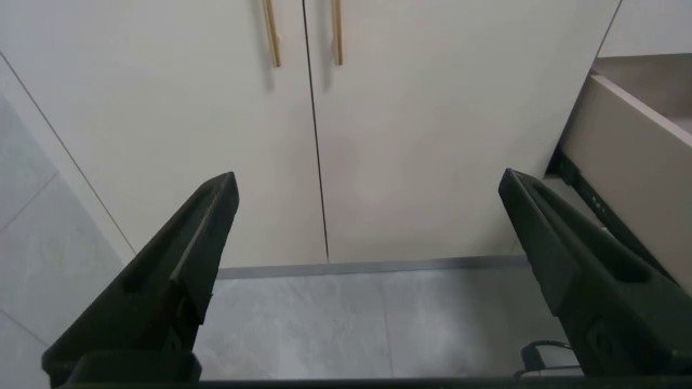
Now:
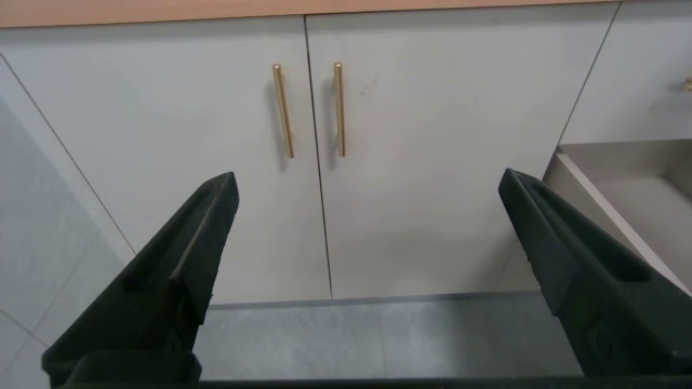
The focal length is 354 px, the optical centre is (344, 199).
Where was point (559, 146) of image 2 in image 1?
[595, 65]
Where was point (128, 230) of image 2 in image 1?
[90, 169]
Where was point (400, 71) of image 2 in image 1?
out of view
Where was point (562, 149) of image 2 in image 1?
[599, 70]
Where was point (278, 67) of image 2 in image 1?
out of view
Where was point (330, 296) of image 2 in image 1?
[326, 261]
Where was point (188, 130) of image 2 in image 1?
[153, 29]
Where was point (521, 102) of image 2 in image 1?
out of view
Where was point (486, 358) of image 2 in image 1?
[501, 330]
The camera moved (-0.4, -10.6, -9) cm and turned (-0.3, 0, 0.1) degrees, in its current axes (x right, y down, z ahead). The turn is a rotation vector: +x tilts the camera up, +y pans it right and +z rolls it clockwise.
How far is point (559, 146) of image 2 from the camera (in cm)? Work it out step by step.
In image 1: (595, 65)
Lens distortion: small
With the camera's turn undone = (595, 65) rotated by (0.3, 0, -0.1) degrees = (595, 62)
Disparity in y = 62 - 146 = -84 px
Pixels from centre = 62 - 199 = -137 px
Depth = (focal length * move down - pixels from centre * move ahead) / disparity = (354 * (-10.6) - (-137) * (-9)) / (-84) = (-3752.4 - 1233) / (-84) = -4985.4 / (-84) = 59.3 cm
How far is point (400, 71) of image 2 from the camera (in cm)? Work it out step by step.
In image 1: out of view, so can't triangulate
Depth by eye ≈ 47.2 cm
